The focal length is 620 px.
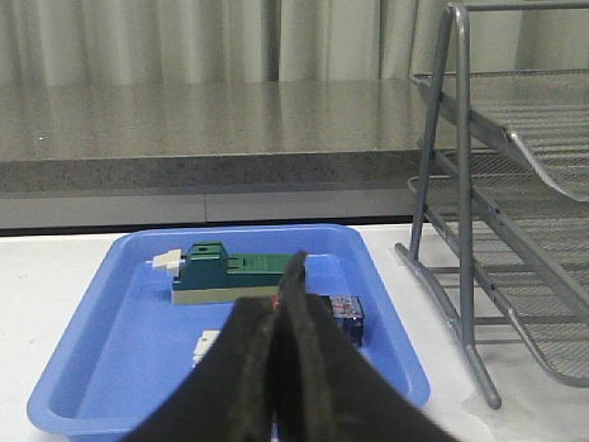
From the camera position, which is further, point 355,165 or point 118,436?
point 355,165

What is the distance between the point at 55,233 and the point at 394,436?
0.703 meters

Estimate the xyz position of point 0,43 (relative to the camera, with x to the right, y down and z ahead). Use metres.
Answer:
(-0.536, -0.324, 1.121)

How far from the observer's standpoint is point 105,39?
1114 millimetres

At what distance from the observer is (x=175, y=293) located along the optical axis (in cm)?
54.5

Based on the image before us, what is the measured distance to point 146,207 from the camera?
2.320ft

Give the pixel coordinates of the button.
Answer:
(343, 313)

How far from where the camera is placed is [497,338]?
512 mm

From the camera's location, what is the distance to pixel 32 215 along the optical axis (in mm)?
699

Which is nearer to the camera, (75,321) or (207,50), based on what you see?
(75,321)

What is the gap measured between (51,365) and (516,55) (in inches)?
41.16

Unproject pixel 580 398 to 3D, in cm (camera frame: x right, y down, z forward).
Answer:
(19.7, 12.2, 44.6)

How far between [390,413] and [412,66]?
116.7cm

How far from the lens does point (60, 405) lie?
0.402 m

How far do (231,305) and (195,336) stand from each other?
5.2cm

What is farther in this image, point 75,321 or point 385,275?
point 385,275

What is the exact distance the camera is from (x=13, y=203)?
691 mm

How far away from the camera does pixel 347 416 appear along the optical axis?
7.3 centimetres
